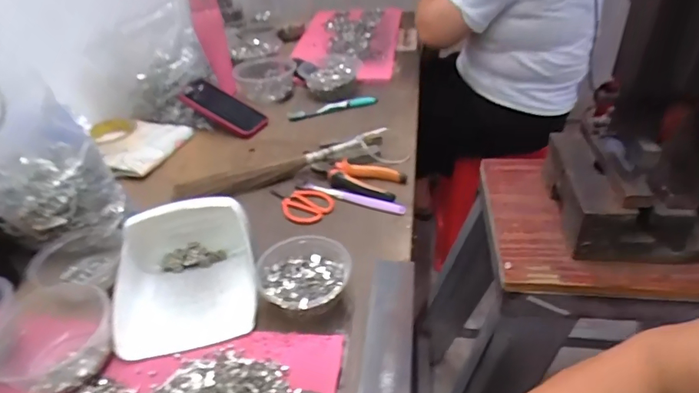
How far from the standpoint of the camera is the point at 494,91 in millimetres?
1247

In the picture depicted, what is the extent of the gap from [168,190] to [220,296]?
0.953 feet

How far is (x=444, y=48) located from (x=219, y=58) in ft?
2.28

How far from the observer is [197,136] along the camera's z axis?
34.73 inches

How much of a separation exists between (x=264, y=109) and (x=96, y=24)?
0.34m

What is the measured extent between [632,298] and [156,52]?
0.90 m

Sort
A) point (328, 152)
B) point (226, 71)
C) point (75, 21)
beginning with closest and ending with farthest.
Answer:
point (328, 152), point (75, 21), point (226, 71)

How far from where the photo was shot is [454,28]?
125.8 centimetres

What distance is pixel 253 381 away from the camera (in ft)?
1.47

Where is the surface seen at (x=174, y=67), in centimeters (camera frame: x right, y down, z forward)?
(-34.6, -25.5, 92.8)

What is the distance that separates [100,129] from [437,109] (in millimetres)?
825

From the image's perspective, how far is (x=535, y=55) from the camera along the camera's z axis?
1.14m

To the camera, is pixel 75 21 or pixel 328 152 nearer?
pixel 328 152

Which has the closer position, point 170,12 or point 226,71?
point 170,12

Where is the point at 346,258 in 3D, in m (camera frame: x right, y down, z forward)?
(-0.004, 0.073, 0.555)

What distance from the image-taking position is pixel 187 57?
3.043ft

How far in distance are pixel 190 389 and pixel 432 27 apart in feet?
3.58

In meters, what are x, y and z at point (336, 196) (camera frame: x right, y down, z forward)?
(-0.019, 0.001, 0.705)

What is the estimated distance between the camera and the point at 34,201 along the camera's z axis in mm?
561

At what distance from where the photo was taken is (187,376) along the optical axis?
462 mm

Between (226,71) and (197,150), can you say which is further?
(226,71)

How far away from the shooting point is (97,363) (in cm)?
47.0

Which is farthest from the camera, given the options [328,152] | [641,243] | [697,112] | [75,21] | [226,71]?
[226,71]
